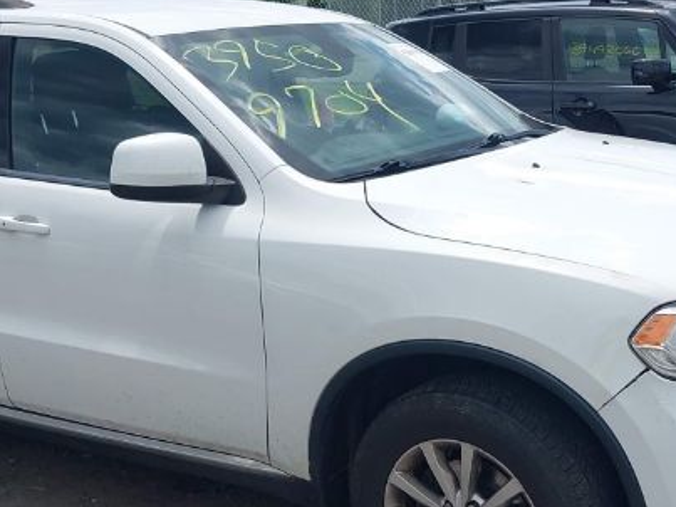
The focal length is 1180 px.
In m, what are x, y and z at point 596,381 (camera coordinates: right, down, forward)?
(0.67, 0.33, 3.04)

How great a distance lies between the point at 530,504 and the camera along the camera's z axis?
3.21m

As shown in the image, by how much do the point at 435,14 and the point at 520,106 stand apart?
3.75ft

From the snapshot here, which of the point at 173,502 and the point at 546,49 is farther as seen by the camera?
the point at 546,49

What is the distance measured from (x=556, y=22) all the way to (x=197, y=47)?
18.0 ft

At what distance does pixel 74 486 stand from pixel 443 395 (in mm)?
2201

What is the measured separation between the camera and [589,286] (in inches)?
121

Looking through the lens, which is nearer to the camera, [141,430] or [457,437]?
[457,437]

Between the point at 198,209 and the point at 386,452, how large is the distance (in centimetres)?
99

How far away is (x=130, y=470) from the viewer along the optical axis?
5034 mm

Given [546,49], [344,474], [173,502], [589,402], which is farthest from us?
[546,49]

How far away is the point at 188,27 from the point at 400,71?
0.84 metres

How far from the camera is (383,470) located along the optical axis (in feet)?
11.4

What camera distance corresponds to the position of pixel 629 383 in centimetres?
301

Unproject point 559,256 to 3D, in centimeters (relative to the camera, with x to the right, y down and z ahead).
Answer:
(59, 1, 317)

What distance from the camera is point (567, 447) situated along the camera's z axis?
3148 millimetres

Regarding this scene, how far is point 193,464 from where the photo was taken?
3.96m

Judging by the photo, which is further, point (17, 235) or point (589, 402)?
point (17, 235)

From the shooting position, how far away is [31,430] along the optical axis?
4.43 m

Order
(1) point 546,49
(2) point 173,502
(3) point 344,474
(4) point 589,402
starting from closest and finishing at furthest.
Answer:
(4) point 589,402 → (3) point 344,474 → (2) point 173,502 → (1) point 546,49

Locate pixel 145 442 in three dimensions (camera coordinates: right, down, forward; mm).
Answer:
(-663, 650, 4070)

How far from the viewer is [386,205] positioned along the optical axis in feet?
11.6

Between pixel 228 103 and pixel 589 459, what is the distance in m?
1.64
